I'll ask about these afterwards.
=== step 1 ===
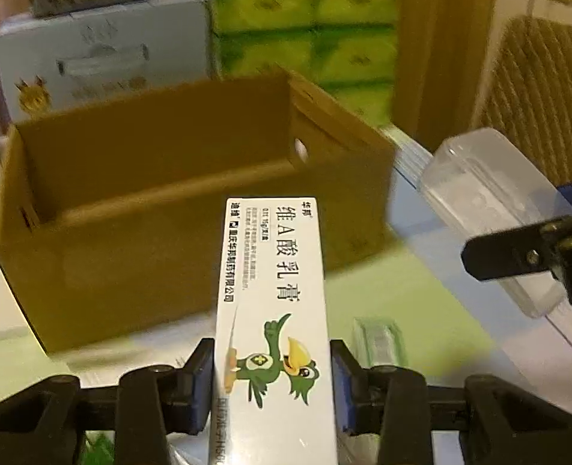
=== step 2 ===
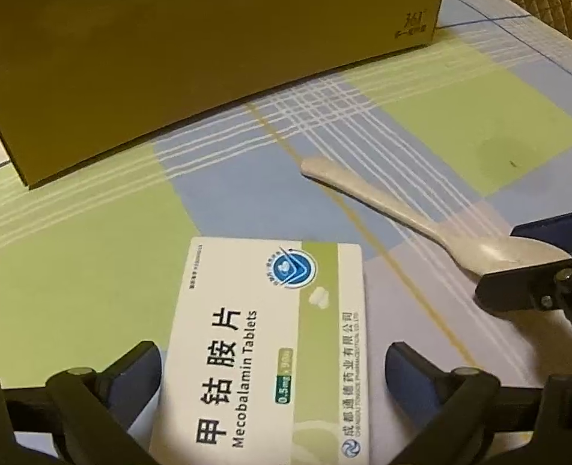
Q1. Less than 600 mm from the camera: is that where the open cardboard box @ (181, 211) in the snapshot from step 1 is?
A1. Yep

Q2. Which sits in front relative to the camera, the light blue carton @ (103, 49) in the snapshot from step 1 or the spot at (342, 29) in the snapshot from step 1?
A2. The light blue carton @ (103, 49) in the snapshot from step 1

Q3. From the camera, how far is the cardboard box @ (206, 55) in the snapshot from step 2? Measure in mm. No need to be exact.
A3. About 247 mm

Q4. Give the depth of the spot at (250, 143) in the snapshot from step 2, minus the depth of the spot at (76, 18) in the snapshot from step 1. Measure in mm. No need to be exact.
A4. -191 mm

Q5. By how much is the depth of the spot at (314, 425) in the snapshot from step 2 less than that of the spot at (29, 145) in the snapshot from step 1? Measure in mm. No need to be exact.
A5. 271 mm

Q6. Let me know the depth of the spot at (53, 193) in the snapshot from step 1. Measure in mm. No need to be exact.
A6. About 477 mm

